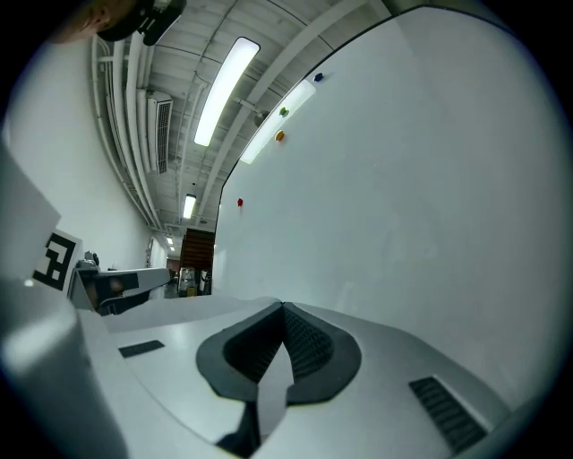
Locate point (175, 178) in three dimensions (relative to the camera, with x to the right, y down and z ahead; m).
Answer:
(-2.193, -0.999, 2.125)

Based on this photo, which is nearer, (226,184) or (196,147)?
(226,184)

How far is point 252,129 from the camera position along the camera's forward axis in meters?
1.524

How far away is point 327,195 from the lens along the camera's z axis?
166 millimetres

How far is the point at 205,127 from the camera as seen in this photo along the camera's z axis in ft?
3.713

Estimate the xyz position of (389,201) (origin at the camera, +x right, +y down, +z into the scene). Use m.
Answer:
(0.096, -0.027, 0.108)

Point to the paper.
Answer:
(269,385)

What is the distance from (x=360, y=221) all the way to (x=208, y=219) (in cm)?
415.5

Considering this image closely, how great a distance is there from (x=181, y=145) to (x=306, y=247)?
2.461 meters

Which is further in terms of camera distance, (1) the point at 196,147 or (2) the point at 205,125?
(1) the point at 196,147

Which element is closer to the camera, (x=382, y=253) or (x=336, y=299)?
(x=382, y=253)

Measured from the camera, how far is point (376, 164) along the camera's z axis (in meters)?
0.122

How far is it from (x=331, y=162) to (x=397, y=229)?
0.120m

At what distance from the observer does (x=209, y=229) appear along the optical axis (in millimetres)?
4005

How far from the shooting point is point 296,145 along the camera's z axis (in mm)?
241

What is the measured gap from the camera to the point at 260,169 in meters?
0.359

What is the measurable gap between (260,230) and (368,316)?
0.236 metres

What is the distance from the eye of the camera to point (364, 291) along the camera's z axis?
0.110m
